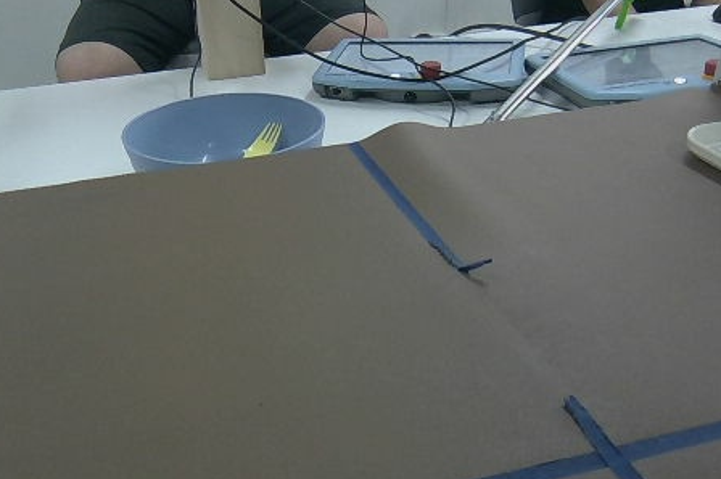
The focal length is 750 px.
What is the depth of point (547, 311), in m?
0.428
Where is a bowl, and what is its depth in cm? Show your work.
Position in the image: (205, 129)
Endpoints: (122, 141), (321, 113)
Size in the image = sqrt((321 - 122)^2 + (141 - 113)^2) = 201 px
Real size ≈ 19.8 cm
Depth = focal length * real size / size in the image = 750 * 19.8 / 201 = 73.9 cm
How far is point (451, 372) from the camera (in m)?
0.387
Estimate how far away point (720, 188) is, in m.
0.546
